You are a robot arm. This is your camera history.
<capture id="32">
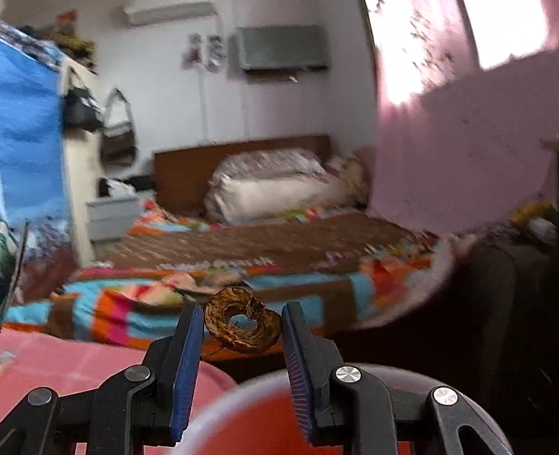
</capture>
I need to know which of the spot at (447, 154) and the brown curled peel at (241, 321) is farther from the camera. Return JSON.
{"answer": "spot at (447, 154)"}
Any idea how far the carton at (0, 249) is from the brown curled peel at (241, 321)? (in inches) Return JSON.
{"answer_in": 4.5}
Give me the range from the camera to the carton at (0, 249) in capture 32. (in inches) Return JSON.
{"answer_in": 4.3}
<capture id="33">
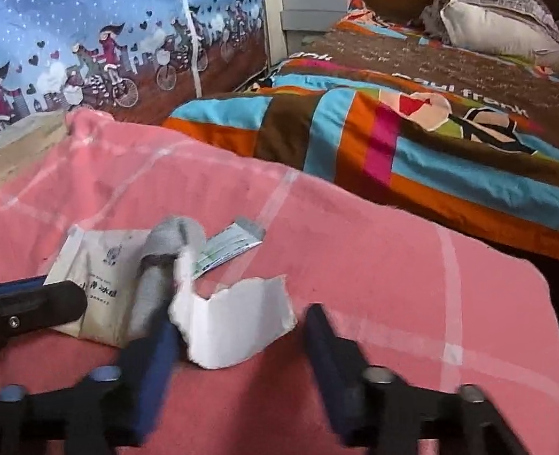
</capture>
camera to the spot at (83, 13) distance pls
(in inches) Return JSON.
{"answer_in": 23.3}
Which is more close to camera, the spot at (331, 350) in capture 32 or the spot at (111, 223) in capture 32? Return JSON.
{"answer": "spot at (331, 350) in capture 32"}
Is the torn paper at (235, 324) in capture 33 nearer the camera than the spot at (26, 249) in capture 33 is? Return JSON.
{"answer": true}
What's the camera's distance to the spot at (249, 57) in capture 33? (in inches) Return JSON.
{"answer_in": 55.3}
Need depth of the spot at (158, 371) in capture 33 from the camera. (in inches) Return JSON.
{"answer_in": 3.0}
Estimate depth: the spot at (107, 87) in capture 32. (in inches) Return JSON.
{"answer_in": 90.3}
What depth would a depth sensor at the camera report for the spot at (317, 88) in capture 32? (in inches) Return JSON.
{"answer_in": 100.4}
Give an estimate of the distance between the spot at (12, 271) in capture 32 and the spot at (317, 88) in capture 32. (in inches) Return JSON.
{"answer_in": 107.9}
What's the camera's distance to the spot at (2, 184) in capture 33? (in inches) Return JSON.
{"answer_in": 8.7}
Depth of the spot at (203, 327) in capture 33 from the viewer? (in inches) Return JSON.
{"answer_in": 4.6}
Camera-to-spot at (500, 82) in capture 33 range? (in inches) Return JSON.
{"answer_in": 32.3}
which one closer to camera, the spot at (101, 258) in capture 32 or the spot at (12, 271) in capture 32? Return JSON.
{"answer": "spot at (12, 271) in capture 32"}
